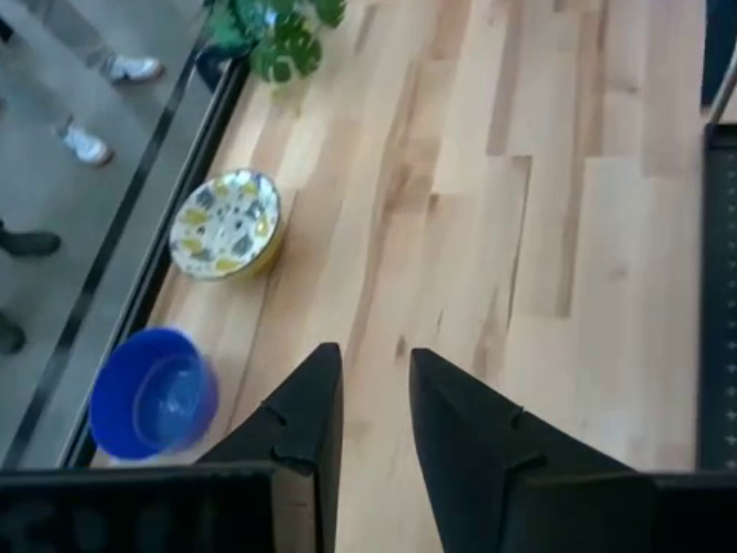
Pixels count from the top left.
How far back from the lens is the surface at x=594, y=355 in mm? No need to be exact. Spell it out.
=> Three hundred eighty-three millimetres.
If I'm looking through this camera, how far away is the surface at x=303, y=381 in mm? No need to be exact. Spell it out.
=> Eighty-four millimetres.
Let me know the depth of the surface at x=102, y=108. (in mm) No need to be exact. Spell it out.
=> Two thousand one hundred eighty-four millimetres.
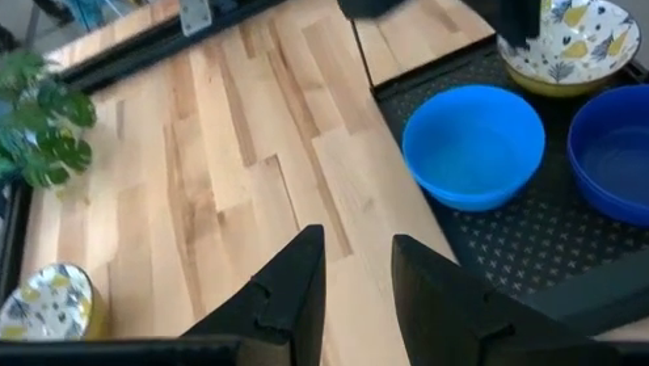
How far back from the lens is the surface at x=576, y=202 in mm? No need to be exact. Spell it out.
=> Three hundred seventy-six millimetres.
If I'm looking through this camera, how far away is the surface at x=43, y=173 in mm? No need to be exact. Spell it out.
=> Five hundred thirty-seven millimetres.
Let me know the depth of the surface at x=5, y=223. (in mm) No need to be exact. Spell it out.
=> Five hundred sixty-five millimetres.
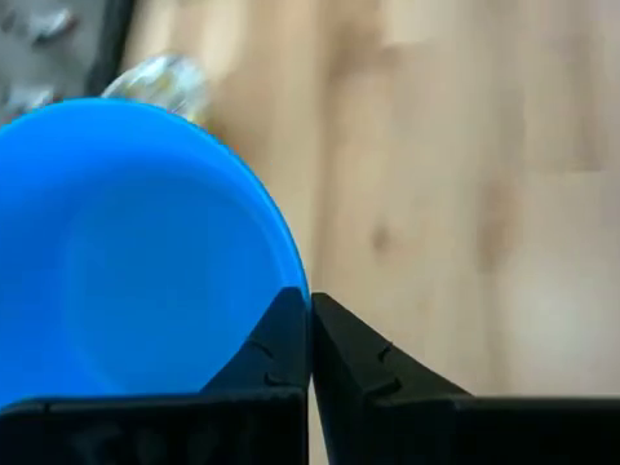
How far back from the lens is the surface at x=531, y=368 in mm? No need to be exact. Spell it out.
=> Two hundred forty-five millimetres.
If I'm looking through this camera, how far away is the surface at x=442, y=127 in mm? No need to be exact. Spell it out.
=> Two hundred ninety-nine millimetres.
Let me know the depth of the surface at x=452, y=58. (in mm) No need to be exact. Spell it out.
=> Three hundred ten millimetres.
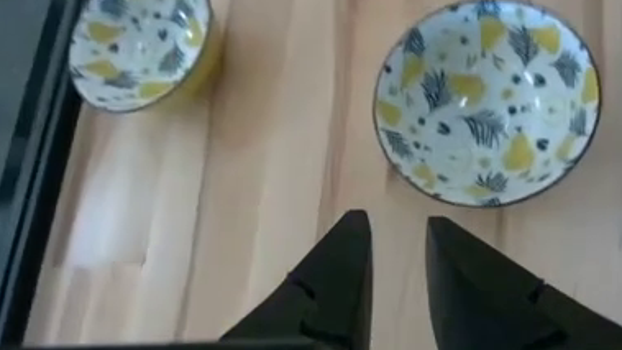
How far back from the lens is the surface at x=74, y=56 in mm? No need to be exact. Spell it out.
=> Four hundred five millimetres.
If I'm looking through this camera, how far away is the surface at x=578, y=105 in mm? No need to be exact. Spell it out.
=> Two hundred seventy-four millimetres.
Let me know the depth of the surface at x=61, y=296. (in mm) No need to be exact. Spell it out.
=> Four hundred twenty-seven millimetres.
